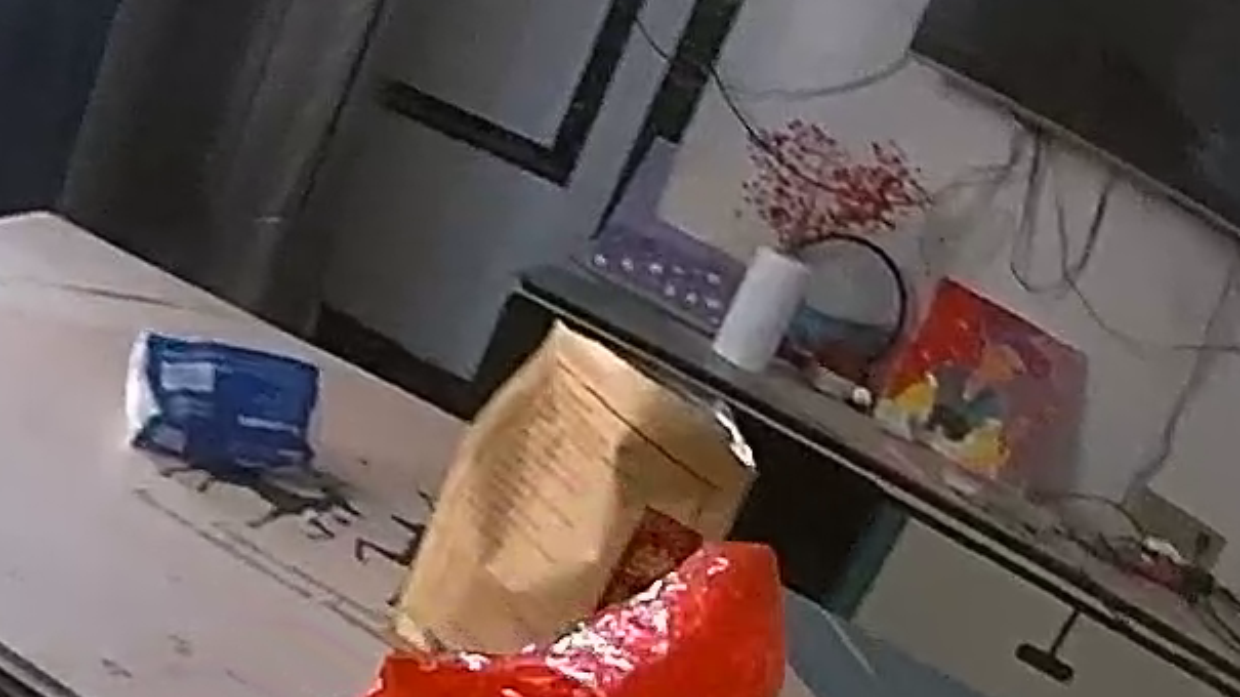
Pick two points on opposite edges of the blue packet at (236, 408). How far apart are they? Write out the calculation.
True size ≈ 15.2 cm
Edge pixels: (130, 394), (311, 419)
Size in pixels = √((311 - 130)² + (419 - 394)²) = 183 px
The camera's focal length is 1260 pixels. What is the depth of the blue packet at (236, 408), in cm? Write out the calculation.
Depth = focal length · true size / size in pixels = 1260 · 15.2 / 183 = 104.7 cm
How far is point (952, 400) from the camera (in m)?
2.109
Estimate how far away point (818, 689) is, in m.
1.073
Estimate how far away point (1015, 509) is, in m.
1.932
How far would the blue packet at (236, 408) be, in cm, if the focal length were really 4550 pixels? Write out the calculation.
Depth = focal length · true size / size in pixels = 4550 · 15.2 / 183 = 377.9 cm
